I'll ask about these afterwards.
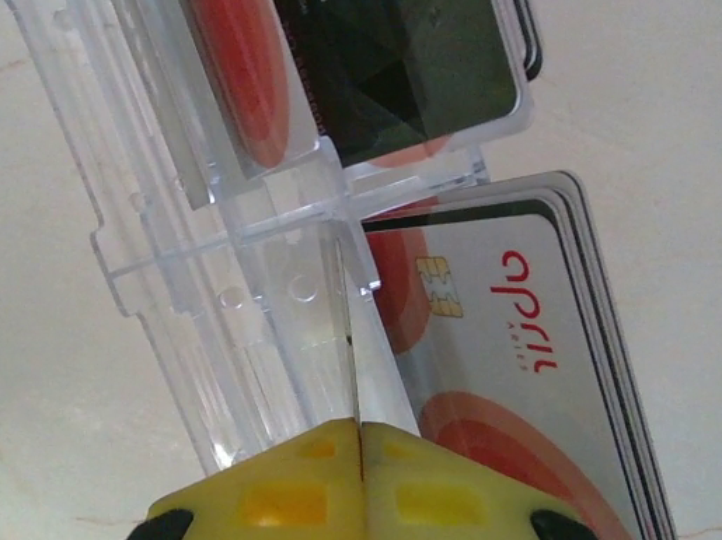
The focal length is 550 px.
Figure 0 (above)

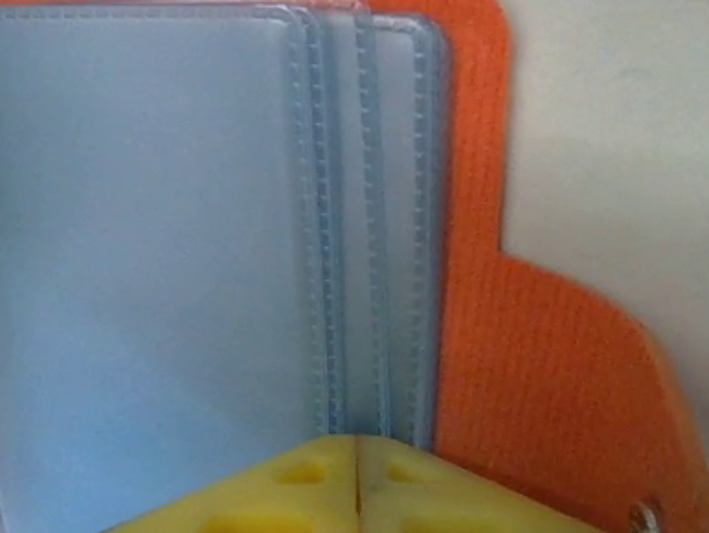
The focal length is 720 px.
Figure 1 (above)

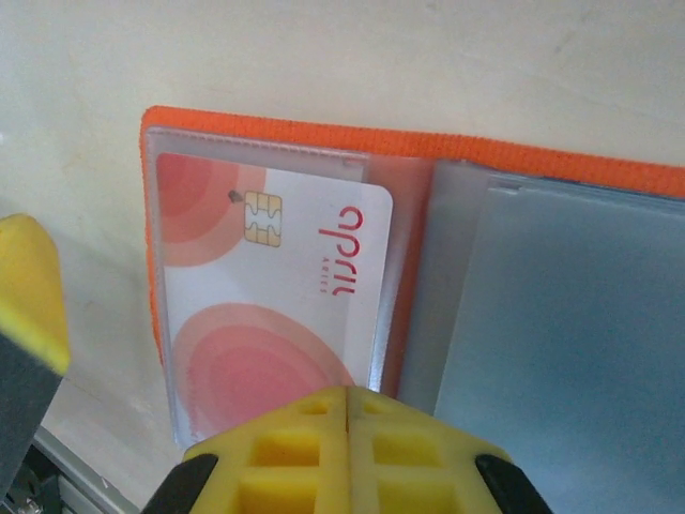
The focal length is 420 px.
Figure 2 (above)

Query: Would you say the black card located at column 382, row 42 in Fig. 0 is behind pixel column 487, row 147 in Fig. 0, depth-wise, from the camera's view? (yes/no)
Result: No.
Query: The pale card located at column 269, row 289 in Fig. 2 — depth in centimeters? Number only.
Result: 10.0
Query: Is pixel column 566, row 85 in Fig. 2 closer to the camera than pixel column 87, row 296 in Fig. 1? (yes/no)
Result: Yes.
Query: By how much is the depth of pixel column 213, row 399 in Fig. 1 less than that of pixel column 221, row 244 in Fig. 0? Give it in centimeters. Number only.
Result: 9.0
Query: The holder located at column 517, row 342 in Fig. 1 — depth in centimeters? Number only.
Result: 8.2
